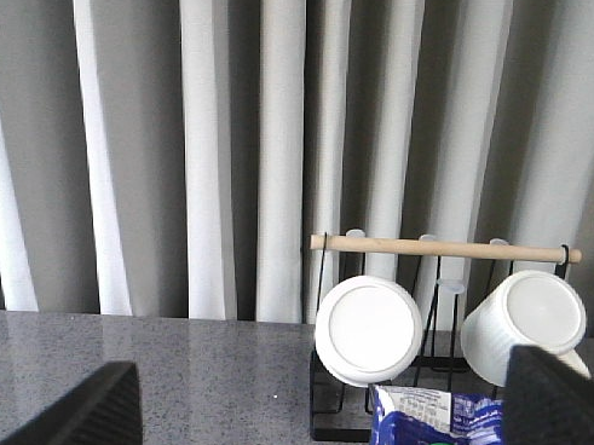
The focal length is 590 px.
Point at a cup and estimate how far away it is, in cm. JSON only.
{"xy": [534, 308], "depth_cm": 48.7}
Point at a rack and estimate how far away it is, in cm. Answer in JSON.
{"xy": [334, 403], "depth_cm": 58.2}
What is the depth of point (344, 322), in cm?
47.2
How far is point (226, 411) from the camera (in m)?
0.574
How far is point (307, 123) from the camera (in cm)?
63.4
